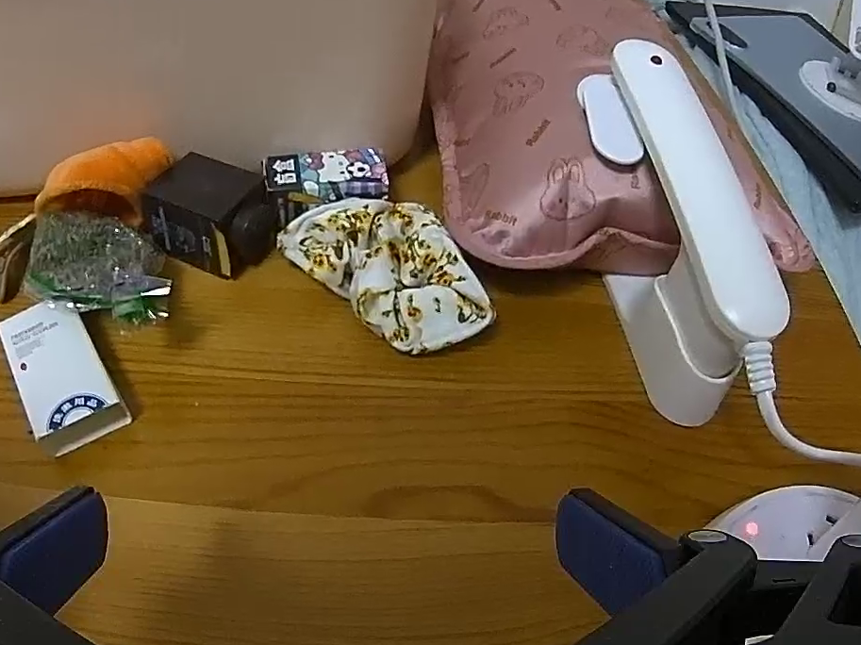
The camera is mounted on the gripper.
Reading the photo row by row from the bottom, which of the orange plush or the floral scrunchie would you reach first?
the floral scrunchie

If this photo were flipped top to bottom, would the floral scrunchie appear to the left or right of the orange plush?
right

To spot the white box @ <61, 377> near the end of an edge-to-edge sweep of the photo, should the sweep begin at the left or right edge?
right

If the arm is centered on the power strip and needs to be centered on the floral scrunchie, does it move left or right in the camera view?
left

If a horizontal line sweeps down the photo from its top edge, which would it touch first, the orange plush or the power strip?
the orange plush

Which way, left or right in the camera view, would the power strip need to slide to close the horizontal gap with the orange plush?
left

